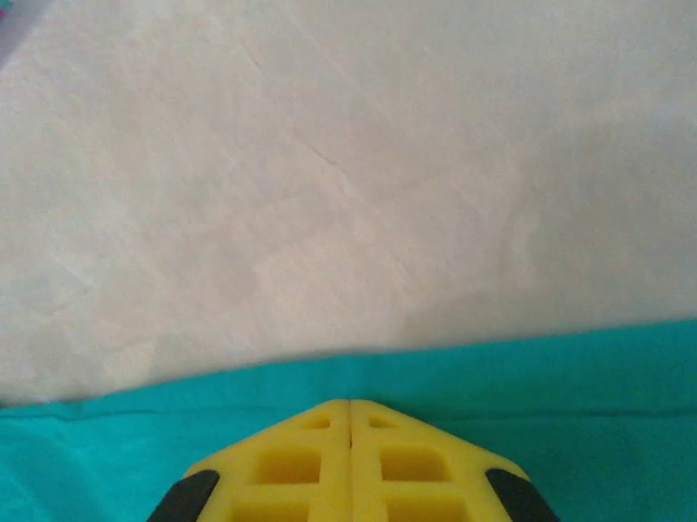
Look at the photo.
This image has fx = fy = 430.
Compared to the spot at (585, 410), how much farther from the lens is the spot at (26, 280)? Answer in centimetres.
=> about 9 cm
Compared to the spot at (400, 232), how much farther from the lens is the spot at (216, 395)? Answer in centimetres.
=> about 4 cm
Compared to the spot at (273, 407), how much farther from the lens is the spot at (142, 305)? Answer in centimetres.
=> about 2 cm
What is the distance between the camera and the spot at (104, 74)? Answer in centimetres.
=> about 14 cm
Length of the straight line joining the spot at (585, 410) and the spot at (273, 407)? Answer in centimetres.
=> about 8 cm
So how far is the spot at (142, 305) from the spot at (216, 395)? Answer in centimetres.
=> about 4 cm
